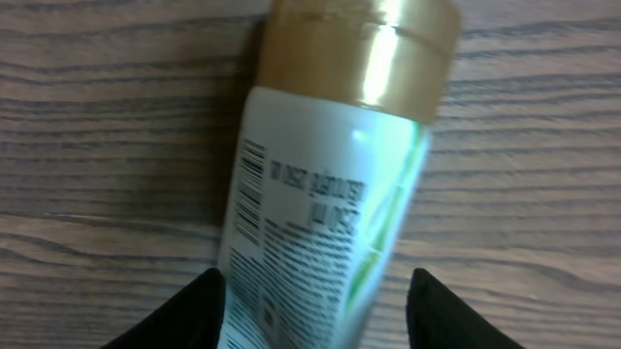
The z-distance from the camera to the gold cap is 2.5 in.
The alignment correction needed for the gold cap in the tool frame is 0.4 in to the right and 2.6 in up.
